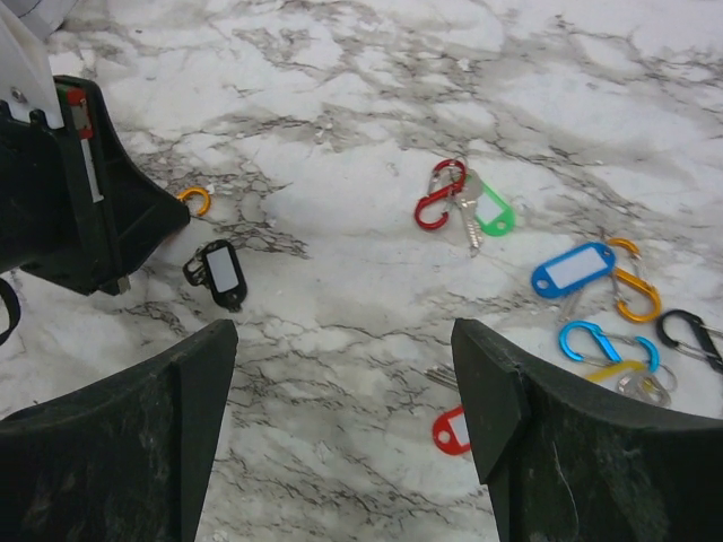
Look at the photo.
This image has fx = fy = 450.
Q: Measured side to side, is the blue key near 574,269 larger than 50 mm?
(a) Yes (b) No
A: b
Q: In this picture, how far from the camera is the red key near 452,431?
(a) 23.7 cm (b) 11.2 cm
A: a
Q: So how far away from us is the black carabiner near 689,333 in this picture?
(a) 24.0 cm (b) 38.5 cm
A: a
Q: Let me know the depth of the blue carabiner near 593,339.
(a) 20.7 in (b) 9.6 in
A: b
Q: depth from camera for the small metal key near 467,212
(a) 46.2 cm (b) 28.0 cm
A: b
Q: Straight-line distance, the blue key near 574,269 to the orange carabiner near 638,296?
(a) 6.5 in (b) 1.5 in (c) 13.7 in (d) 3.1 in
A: b
